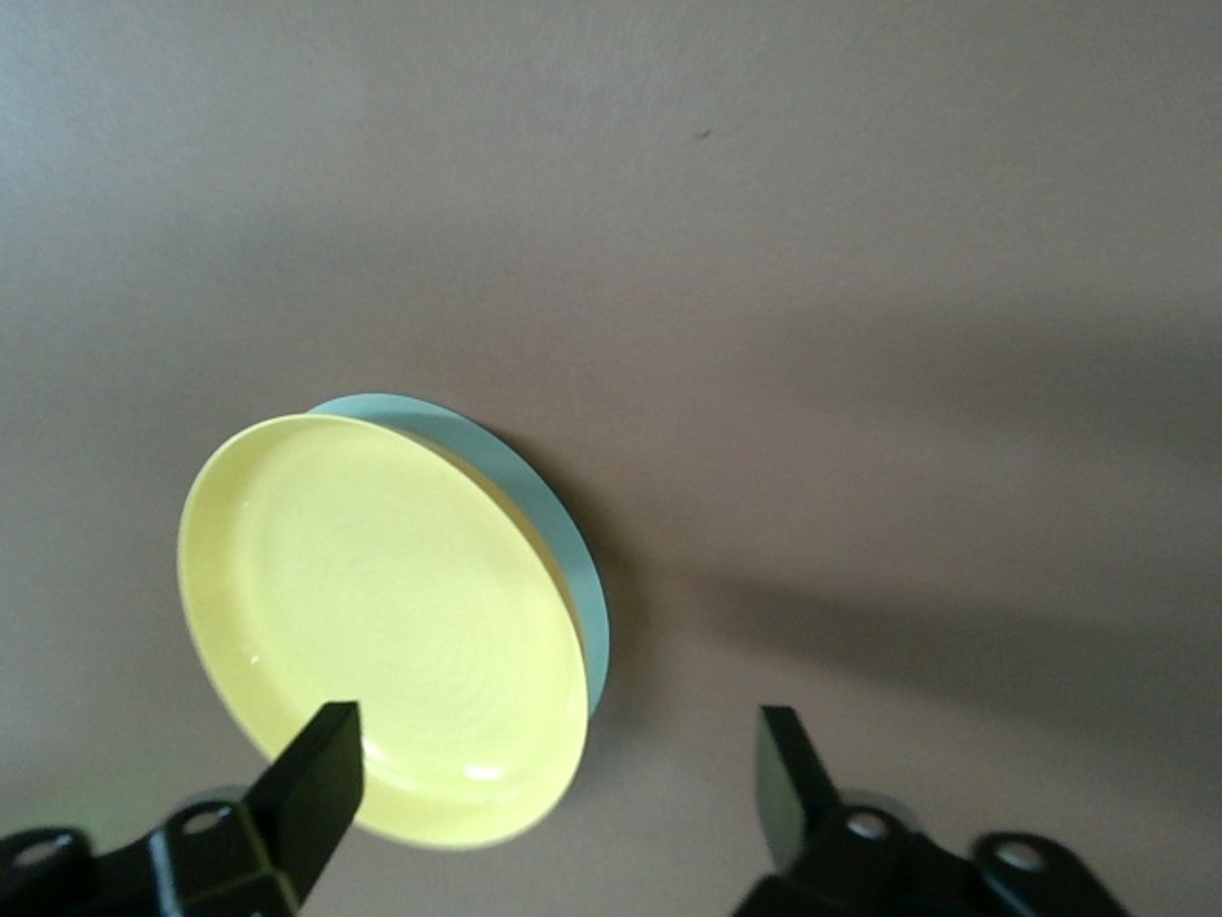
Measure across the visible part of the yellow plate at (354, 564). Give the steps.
Real span ≈ 18.0 cm
Opposite edges: (194, 482), (575, 764)
Span in the image = √((575 - 194)² + (764 - 482)²) = 474 px
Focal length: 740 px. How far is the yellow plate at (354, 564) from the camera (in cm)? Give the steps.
Depth = focal length × real span / span in the image = 740 × 18.0 / 474 = 28.1 cm
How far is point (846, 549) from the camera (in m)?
0.238
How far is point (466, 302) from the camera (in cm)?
25.9
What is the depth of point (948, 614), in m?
0.233
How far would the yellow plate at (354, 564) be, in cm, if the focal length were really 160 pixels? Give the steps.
Depth = focal length × real span / span in the image = 160 × 18.0 / 474 = 6.1 cm
